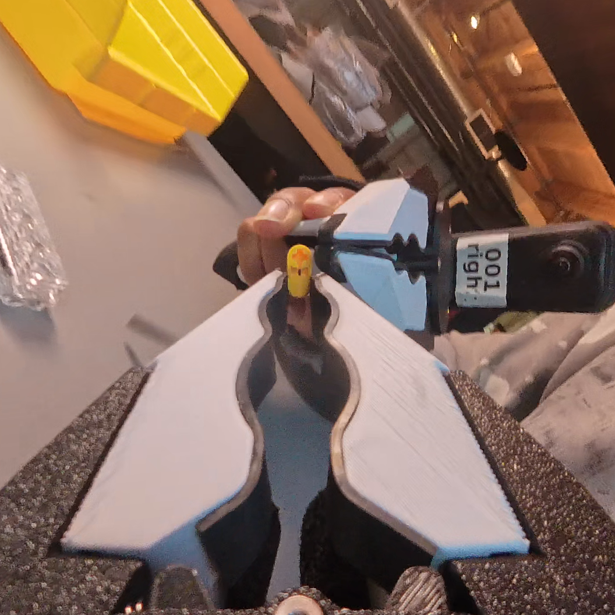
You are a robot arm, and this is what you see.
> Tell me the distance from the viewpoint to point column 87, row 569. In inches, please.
2.3 inches
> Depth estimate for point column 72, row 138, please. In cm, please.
32.7 centimetres
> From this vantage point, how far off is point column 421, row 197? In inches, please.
8.2 inches
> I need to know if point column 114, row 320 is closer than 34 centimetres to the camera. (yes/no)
yes
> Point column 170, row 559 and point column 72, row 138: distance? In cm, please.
33.6 centimetres
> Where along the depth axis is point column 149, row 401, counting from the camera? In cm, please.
8.7 centimetres
